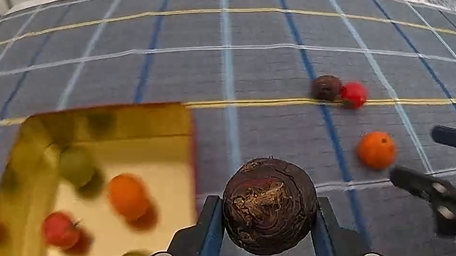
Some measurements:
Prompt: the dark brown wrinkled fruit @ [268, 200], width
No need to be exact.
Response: Approximately 4cm.

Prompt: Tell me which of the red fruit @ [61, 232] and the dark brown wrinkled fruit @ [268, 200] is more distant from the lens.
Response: That would be the red fruit.

